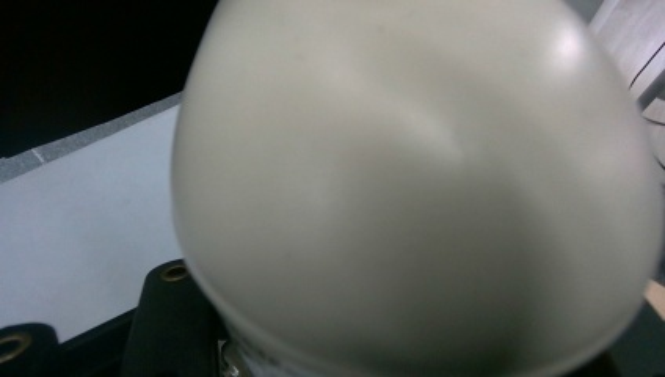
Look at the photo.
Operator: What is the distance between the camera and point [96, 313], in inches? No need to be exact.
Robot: Point [96, 313] sits 9 in from the camera.
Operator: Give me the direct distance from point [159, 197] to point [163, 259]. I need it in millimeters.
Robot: Measured in 3D, the distance from point [159, 197] to point [163, 259] is 62 mm.
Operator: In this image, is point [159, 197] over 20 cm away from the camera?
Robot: Yes
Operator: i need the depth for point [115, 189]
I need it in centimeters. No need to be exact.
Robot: The z-distance from the camera to point [115, 189] is 29 cm.
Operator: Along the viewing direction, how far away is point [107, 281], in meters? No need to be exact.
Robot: Relative to the camera, point [107, 281] sits at a depth of 0.24 m.
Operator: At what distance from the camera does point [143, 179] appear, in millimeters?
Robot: From the lens, point [143, 179] is about 297 mm away.
